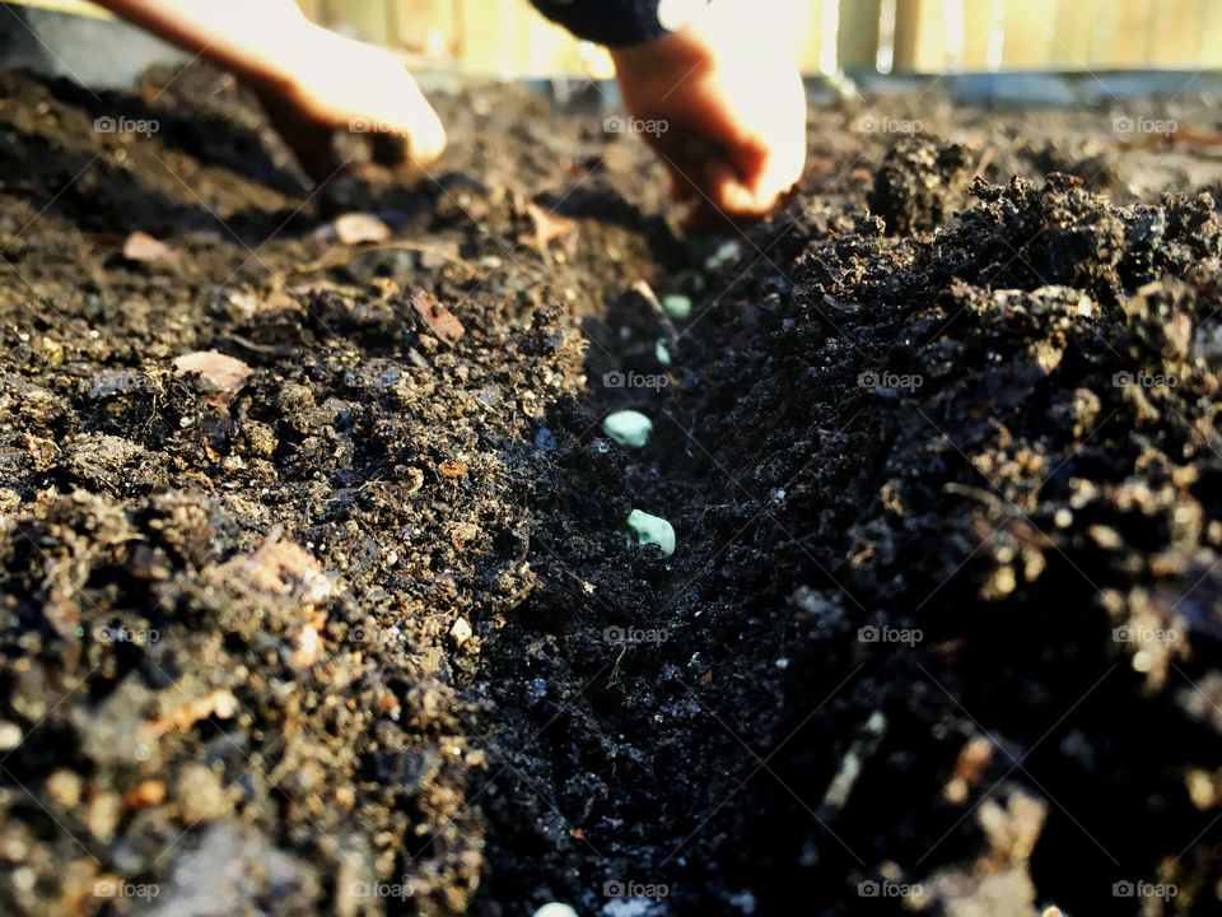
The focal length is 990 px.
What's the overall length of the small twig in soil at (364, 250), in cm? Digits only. 5.8
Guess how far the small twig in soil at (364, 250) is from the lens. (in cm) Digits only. 29.0
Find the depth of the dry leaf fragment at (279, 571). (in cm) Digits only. 18.6
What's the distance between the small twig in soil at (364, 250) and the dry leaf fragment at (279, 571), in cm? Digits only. 13.4
